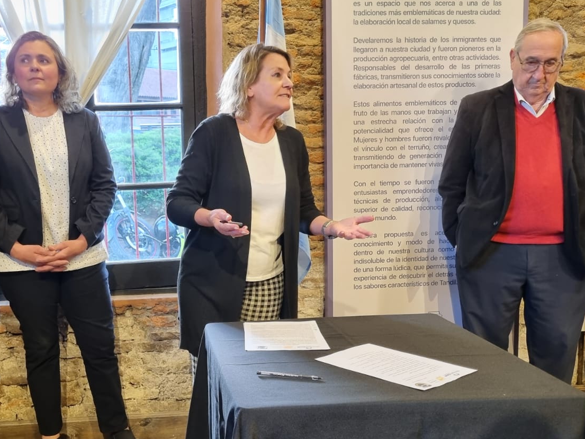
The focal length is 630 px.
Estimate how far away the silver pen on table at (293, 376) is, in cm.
130.0
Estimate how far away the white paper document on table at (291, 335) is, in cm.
160.4
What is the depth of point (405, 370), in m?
1.35
